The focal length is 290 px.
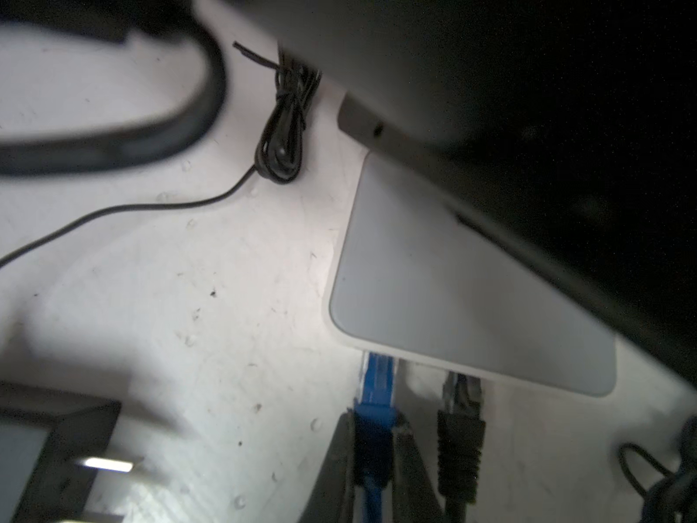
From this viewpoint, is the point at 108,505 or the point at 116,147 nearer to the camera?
the point at 108,505

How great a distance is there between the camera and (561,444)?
0.347 feet

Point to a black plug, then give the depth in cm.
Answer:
[460, 408], 9.0 cm

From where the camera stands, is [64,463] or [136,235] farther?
[136,235]

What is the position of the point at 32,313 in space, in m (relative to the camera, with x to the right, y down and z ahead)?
(-0.101, 0.015, 0.104)

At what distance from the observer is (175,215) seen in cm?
11.6

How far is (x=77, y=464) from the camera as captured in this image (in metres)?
0.085

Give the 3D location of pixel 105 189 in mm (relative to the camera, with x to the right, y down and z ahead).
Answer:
(-88, -25, 116)

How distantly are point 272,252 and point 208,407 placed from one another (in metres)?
0.052

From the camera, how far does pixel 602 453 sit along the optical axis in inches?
4.18

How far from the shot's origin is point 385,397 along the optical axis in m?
0.088

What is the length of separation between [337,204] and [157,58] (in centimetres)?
9.7

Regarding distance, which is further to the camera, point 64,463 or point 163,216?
point 163,216

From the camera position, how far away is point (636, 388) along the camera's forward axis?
11.4 centimetres

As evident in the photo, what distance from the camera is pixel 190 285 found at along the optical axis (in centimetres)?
11.0

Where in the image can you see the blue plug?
(377, 384)

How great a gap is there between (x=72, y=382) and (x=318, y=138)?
0.116 m

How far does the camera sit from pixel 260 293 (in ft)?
0.364

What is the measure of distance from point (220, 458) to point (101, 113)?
12.8cm
